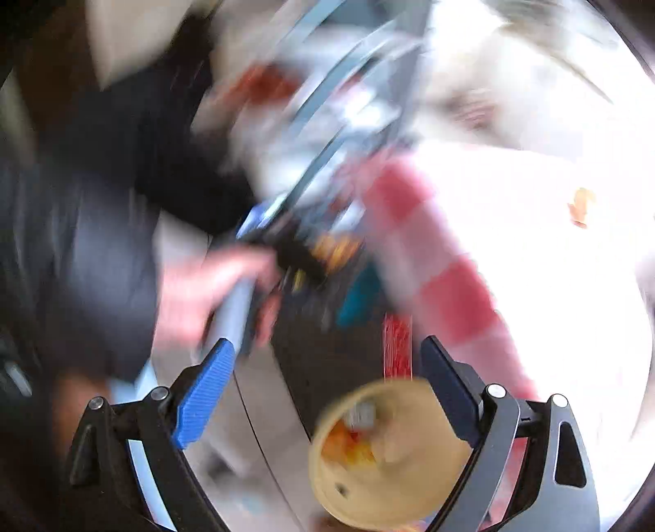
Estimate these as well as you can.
Prompt: please estimate depth for the red checked cloth seen at (442, 262)
(1) 0.151 m
(2) 0.312 m
(3) 0.035 m
(4) 0.073 m
Response: 1

Prompt: Estimate the distance from the camera to pixel (400, 242).
(1) 0.044 m
(2) 0.088 m
(3) 0.349 m
(4) 0.175 m
Response: 4

Prompt: Tell me which of pixel (452, 116) and pixel (453, 169) sits nearer to the lens.
(1) pixel (452, 116)
(2) pixel (453, 169)
Response: 2

Prompt: Estimate depth: pixel (249, 324).
(1) 0.103 m
(2) 0.189 m
(3) 0.639 m
(4) 0.347 m
Response: 2

Prompt: What's the camera depth reading for pixel (529, 192)?
(1) 0.137 m
(2) 0.194 m
Response: 2

Prompt: Depth check: is pixel (481, 323) in front of pixel (395, 485) from the camera's point of view?
(1) No
(2) Yes
Response: 2

Prompt: How much is the distance from the red checked cloth seen at (442, 262) to pixel (452, 116)?
(1) 13.564 m
(2) 3.181 m
(3) 1.540 m
(4) 6.569 m
Response: 3

